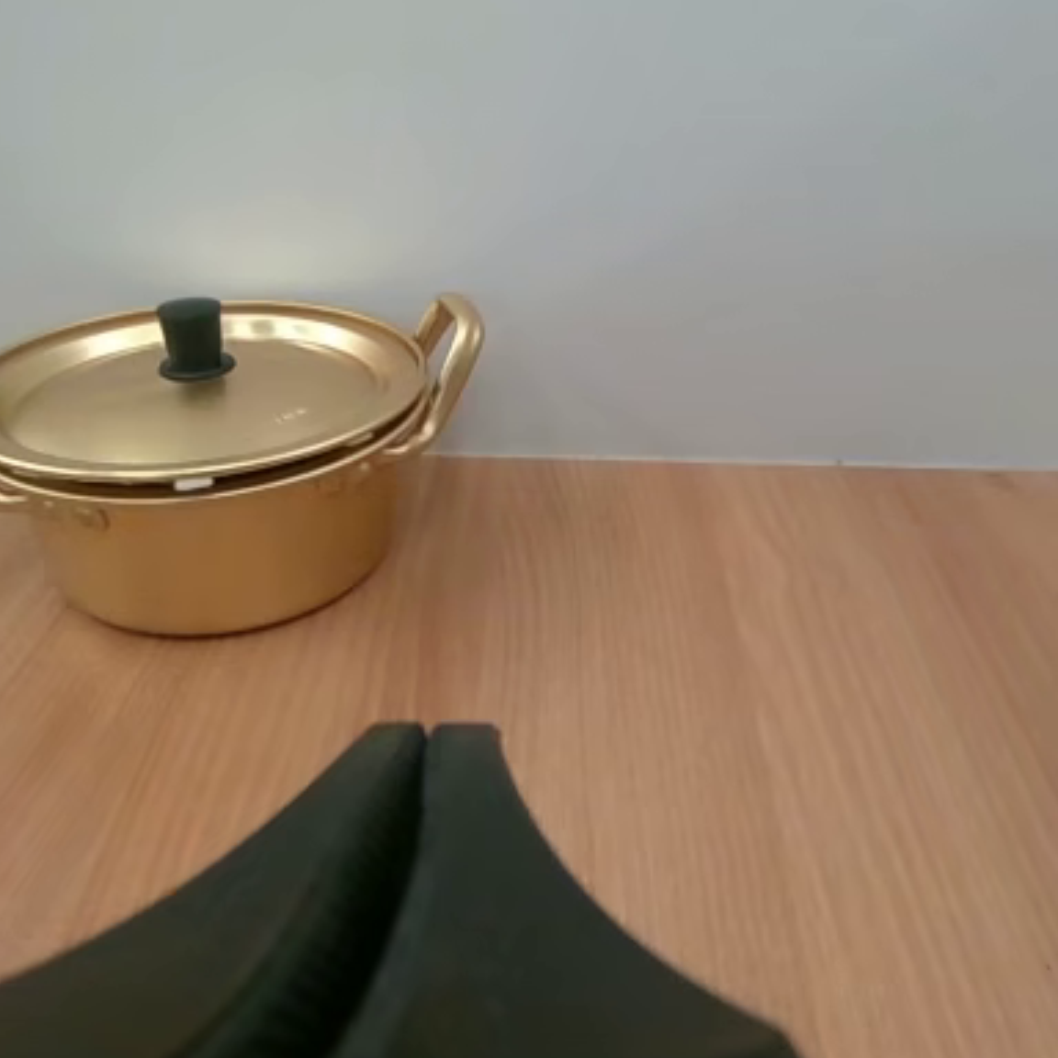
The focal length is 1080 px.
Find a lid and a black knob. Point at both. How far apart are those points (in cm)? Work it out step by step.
Lid: at (194, 387), depth ≈ 39.6 cm
Black knob: at (188, 318), depth ≈ 39.2 cm
Offset across the image ≈ 2.5 cm
Depth offset = 39.6 - 39.2 = 0.4 cm
Distance = √(offset across the image² + depth offset²) = √(2.5² + 0.4²) = 2.5 cm
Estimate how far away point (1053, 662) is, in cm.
37.2
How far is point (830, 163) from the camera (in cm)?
44.2
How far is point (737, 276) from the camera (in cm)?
46.8
